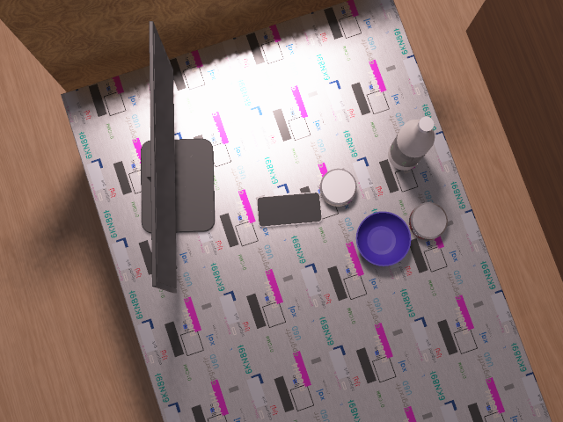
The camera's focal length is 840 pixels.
[request] how far between the monitor located at (186, 174) and the bowl located at (383, 238)
[reply] 0.48 m
[request] So how far away from us is the phone located at (288, 209) in this picture?
[reply] 1.95 m
[request] How much distance separates the camera from the bowl located at (383, 238)?
[reply] 1.94 m
